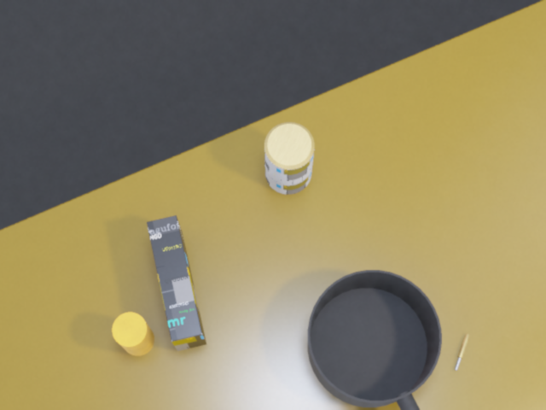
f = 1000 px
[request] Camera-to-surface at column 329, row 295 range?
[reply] The distance from the camera to the surface at column 329, row 295 is 134 centimeters.
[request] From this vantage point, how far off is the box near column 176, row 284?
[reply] In this image, the depth of the box near column 176, row 284 is roughly 130 centimeters.
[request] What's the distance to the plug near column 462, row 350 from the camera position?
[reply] The plug near column 462, row 350 sits 136 centimeters from the camera.
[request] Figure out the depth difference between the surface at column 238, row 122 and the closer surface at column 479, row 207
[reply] The camera's distance to the surface at column 238, row 122 is greater than its distance to the surface at column 479, row 207 by 104 centimeters.
